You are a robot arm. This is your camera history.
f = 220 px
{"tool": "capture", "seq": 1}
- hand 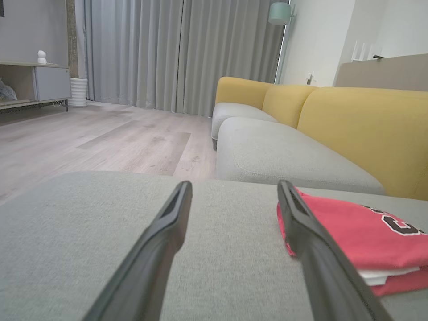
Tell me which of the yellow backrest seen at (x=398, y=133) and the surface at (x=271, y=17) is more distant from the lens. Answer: surface at (x=271, y=17)
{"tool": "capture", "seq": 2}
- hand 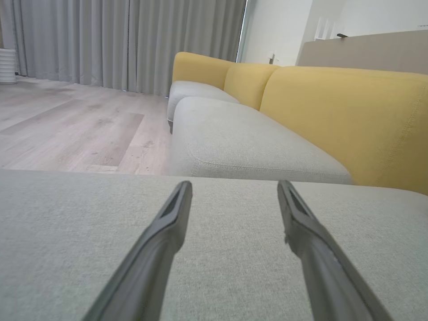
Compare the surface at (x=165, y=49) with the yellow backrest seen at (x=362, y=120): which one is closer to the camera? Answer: yellow backrest seen at (x=362, y=120)
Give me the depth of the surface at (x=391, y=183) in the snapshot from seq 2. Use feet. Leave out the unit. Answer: 2.1
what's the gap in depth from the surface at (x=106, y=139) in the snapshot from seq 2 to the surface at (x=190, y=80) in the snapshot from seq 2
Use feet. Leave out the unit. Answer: 3.8
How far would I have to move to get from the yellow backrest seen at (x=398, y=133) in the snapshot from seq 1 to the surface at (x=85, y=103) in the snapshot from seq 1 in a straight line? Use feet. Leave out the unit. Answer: 10.9
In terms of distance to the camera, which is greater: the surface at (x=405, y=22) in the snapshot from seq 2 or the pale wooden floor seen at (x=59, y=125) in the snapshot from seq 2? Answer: pale wooden floor seen at (x=59, y=125) in the snapshot from seq 2
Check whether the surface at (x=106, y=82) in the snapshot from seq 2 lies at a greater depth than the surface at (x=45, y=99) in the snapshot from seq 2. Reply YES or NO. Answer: YES
